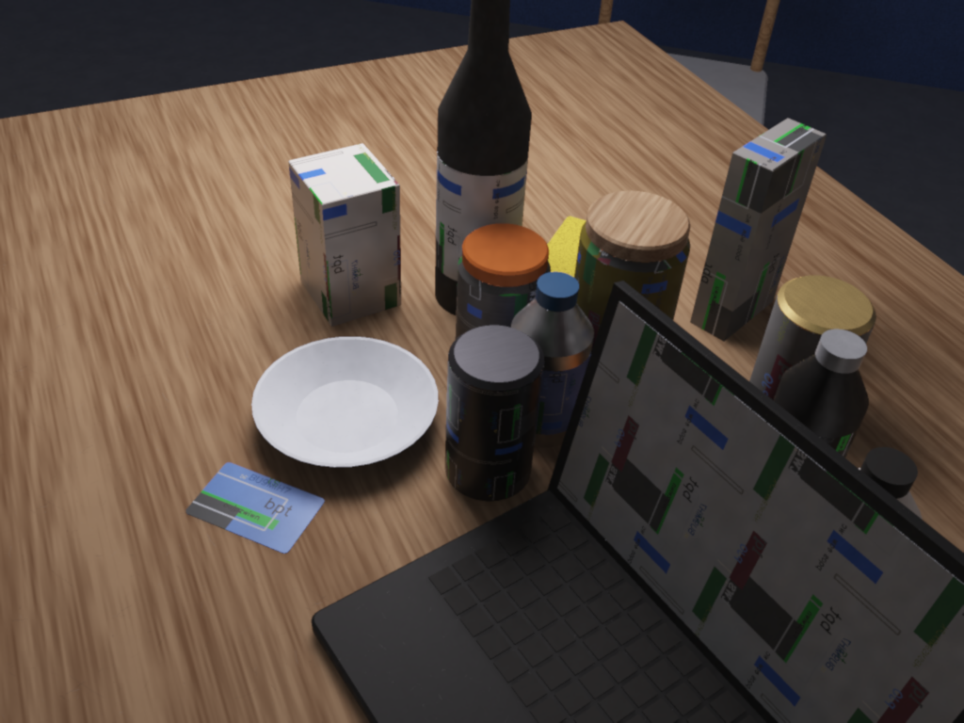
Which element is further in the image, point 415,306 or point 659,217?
point 415,306

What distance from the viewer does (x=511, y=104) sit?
2.424 ft

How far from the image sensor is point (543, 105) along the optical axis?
1172 mm

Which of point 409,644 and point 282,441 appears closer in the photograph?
point 409,644

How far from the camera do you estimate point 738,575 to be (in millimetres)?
569

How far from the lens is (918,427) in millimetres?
789

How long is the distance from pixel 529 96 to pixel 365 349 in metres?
0.527

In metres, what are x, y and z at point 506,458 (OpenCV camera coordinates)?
(0.018, 0.069, 0.677)

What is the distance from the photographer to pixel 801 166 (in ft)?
2.554

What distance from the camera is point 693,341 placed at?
0.562m

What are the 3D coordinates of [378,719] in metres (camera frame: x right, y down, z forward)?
(-0.061, 0.213, 0.569)

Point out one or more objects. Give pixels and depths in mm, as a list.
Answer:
- card (255,507): 695 mm
- bottle (559,350): 687 mm

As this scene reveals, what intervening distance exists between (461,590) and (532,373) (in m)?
0.153

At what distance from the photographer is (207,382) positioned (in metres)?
0.789

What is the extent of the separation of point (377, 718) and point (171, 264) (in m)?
0.509

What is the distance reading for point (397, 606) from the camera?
627mm

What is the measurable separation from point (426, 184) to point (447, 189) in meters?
0.248

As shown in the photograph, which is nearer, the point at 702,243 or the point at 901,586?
the point at 901,586
